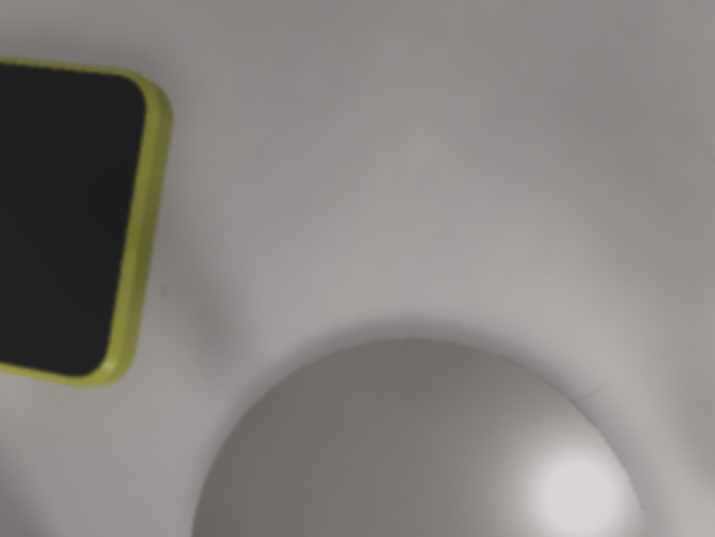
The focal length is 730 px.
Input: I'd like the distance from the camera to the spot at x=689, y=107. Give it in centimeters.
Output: 13.9 cm
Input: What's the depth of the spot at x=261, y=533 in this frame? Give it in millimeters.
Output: 150 mm
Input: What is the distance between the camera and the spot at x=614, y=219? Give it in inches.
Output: 5.5 in
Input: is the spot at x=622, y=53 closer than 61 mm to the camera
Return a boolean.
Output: false
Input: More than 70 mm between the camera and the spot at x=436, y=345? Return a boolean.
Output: true
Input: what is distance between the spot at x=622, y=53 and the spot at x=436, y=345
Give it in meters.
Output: 0.068 m
